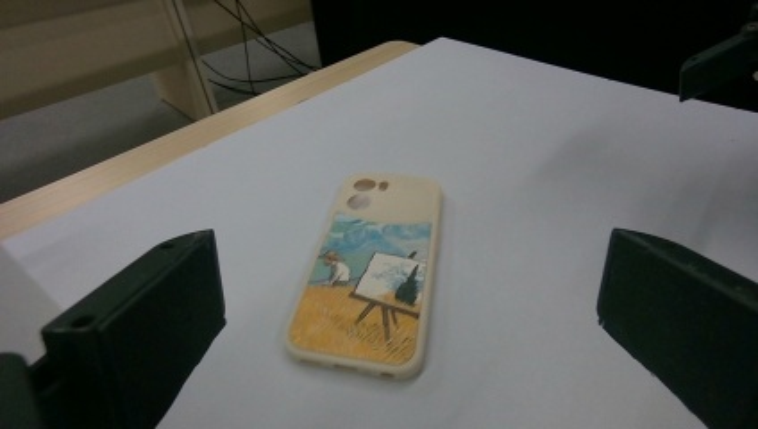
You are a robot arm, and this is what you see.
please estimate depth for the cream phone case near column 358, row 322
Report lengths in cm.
23.0 centimeters
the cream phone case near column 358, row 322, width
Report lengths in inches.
3.2 inches
